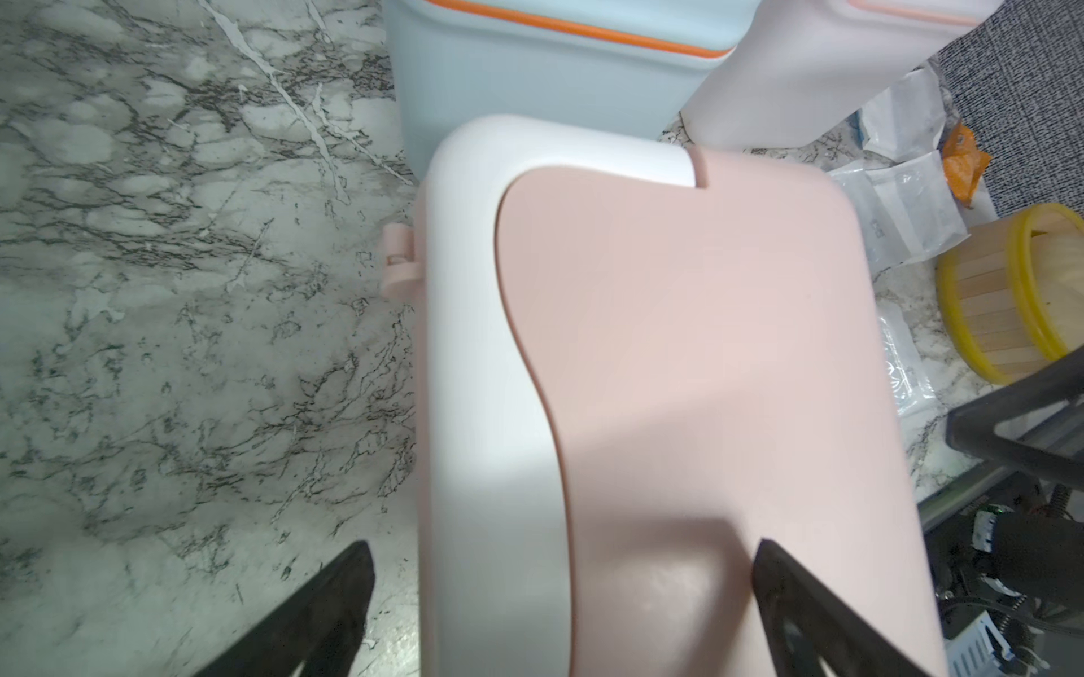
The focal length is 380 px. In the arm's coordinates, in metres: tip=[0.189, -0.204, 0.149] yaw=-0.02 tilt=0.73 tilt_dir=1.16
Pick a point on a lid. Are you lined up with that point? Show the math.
Lid: pixel (686, 26)
Going straight down, the gripper lands at: (553, 558)
Gap right in the picture ≈ 0.055 m
Gap up in the picture ≈ 0.172 m
Picture right, in the arm's axes = (cos(yaw), sin(yaw)) = (cos(-0.02), sin(-0.02)) = (1.000, -0.020)
Picture up, in the arm's axes = (-sin(yaw), cos(yaw)) = (0.020, 1.000)
Move = gap right * picture right + gap up * picture up = 0.055 * (1.000, -0.020) + 0.172 * (0.020, 1.000) = (0.058, 0.171) m
Target = tip + move = (0.189, -0.204) + (0.058, 0.171) = (0.247, -0.033) m
Distance to move = sqrt(0.058^2 + 0.171^2) = 0.181 m
Lined up (within 0.02 m)? 0.181 >= 0.02, so no
